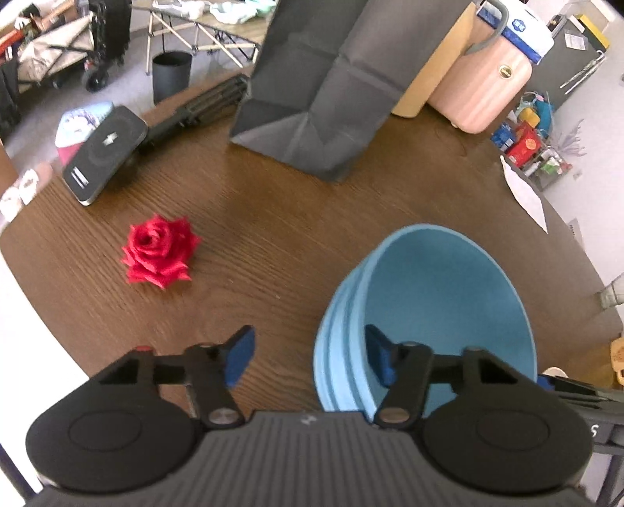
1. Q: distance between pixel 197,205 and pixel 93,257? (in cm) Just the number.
10.5
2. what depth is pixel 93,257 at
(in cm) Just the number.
18.9
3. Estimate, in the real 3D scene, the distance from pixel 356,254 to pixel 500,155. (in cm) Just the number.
57.1
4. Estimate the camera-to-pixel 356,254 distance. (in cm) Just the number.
27.4
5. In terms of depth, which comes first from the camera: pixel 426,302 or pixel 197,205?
pixel 426,302
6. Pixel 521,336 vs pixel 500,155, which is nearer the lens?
pixel 521,336
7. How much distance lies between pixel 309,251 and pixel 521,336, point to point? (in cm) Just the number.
18.6
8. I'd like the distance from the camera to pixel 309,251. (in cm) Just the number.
25.9
